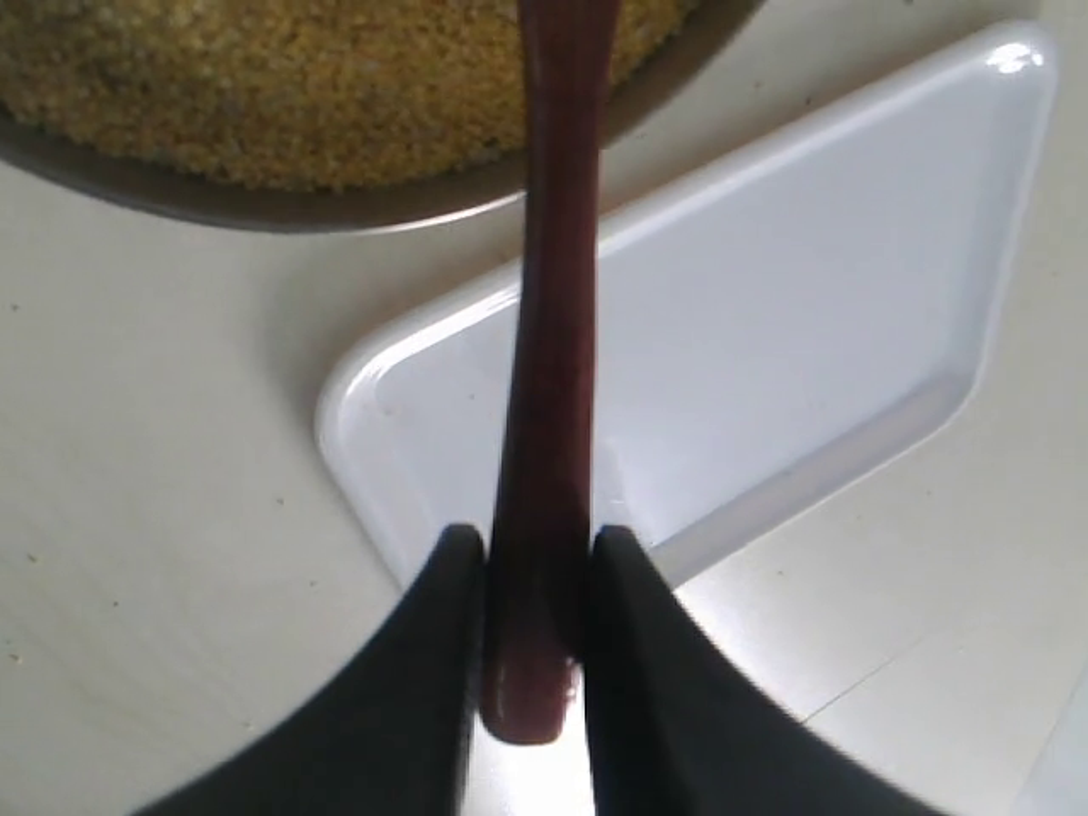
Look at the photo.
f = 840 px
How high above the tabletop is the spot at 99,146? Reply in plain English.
It's 5.6 cm up.

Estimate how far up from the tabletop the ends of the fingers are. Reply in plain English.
I'd estimate 11.6 cm.

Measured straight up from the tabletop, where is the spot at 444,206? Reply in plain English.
It's 7.0 cm up.

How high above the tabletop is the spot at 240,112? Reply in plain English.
It's 5.9 cm up.

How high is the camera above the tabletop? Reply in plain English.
The camera is at 18.2 cm.

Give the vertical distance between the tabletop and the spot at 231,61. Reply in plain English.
It's 6.0 cm up.

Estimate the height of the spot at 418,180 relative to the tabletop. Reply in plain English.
Its height is 6.1 cm.

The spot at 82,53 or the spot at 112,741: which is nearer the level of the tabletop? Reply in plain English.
The spot at 112,741 is lower.

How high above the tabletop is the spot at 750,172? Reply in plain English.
It's 0.0 cm up.

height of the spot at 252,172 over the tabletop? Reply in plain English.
It's 5.8 cm up.

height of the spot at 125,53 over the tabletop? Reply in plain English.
Its height is 5.8 cm.

